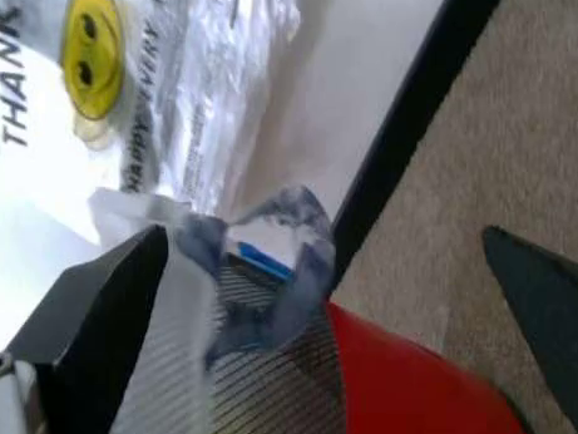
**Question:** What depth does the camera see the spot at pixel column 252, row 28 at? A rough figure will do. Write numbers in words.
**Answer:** three hundred seventy-three millimetres

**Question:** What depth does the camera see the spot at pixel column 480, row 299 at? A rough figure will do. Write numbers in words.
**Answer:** three hundred forty-four millimetres

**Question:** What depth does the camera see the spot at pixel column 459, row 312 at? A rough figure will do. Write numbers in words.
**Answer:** three hundred sixty-five millimetres

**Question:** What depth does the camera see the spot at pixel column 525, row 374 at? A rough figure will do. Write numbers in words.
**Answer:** two hundred eighty-six millimetres

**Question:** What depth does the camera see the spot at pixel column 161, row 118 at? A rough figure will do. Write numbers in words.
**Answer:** four hundred thirty-six millimetres

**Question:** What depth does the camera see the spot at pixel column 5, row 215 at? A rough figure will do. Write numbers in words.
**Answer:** five hundred eighty-seven millimetres

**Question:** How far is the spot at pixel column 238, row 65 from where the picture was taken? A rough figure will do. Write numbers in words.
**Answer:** three hundred ninety-two millimetres

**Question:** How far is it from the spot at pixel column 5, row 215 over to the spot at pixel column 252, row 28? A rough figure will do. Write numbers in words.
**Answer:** four hundred fifty-eight millimetres

